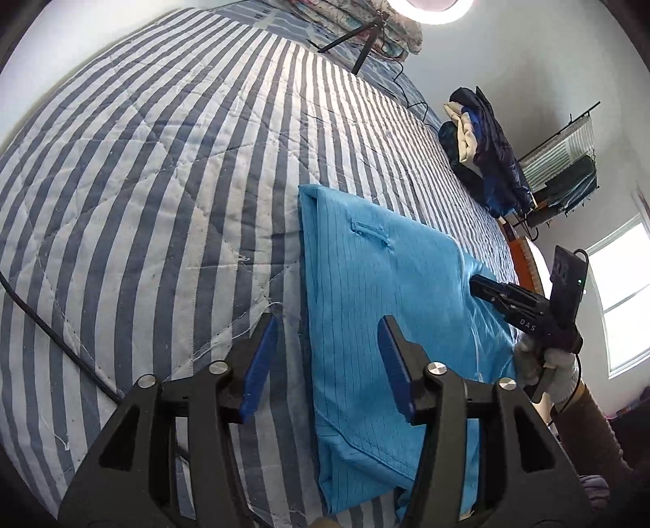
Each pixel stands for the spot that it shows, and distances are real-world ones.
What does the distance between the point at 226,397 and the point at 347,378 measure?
84 millimetres

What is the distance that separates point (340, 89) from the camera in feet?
1.234

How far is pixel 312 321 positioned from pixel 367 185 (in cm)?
18.0

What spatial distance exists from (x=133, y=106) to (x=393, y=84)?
93.6 cm

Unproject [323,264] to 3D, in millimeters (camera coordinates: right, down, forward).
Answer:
(0, 3, 157)

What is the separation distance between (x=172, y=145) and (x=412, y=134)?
508 millimetres

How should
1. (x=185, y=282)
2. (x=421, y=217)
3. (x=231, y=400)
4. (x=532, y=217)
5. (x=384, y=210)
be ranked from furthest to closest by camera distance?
(x=532, y=217)
(x=421, y=217)
(x=384, y=210)
(x=185, y=282)
(x=231, y=400)

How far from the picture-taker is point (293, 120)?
0.248 m

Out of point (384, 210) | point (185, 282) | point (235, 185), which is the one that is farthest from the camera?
point (384, 210)

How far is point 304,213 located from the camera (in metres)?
0.186

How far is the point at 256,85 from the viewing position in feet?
0.791

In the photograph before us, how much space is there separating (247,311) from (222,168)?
0.105m

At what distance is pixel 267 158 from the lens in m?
0.200

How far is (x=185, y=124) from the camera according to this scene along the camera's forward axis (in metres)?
0.161

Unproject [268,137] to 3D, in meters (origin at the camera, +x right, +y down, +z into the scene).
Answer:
(-0.051, -0.114, 0.213)

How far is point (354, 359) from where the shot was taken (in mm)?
139

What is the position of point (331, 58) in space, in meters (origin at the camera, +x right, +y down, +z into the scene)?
(0.021, -0.502, 0.487)

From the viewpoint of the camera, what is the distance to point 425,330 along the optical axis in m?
0.185

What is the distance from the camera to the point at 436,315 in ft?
0.648

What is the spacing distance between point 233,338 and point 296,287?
5.6cm

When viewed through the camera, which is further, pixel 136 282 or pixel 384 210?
pixel 384 210

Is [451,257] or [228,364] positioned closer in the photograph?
[228,364]
